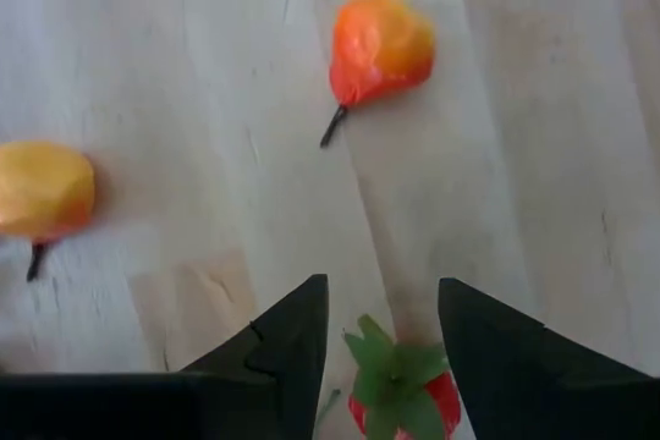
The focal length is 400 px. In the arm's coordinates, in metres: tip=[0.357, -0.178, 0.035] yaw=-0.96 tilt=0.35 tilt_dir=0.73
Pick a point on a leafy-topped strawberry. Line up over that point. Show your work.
Leafy-topped strawberry: at (406, 408)
Where the gripper would land: (382, 281)
Error right in the picture ≈ 0.005 m
Error up in the picture ≈ -0.031 m
Picture right, in the arm's axes = (cos(yaw), sin(yaw)) = (cos(-0.96), sin(-0.96)) = (0.574, -0.819)
Picture up, in the arm's axes = (-sin(yaw), cos(yaw)) = (0.819, 0.574)
Move = error right × picture right + error up × picture up = 0.005 × (0.574, -0.819) + (-0.031) × (0.819, 0.574) = (-0.023, -0.022) m
Target = tip + move = (0.357, -0.178) + (-0.023, -0.022) = (0.334, -0.200) m
Length of the move = √((-0.023)² + (-0.022)²) = 0.032 m
Lined up before the move (within 0.02 m)? 0.032 ≥ 0.02, so no
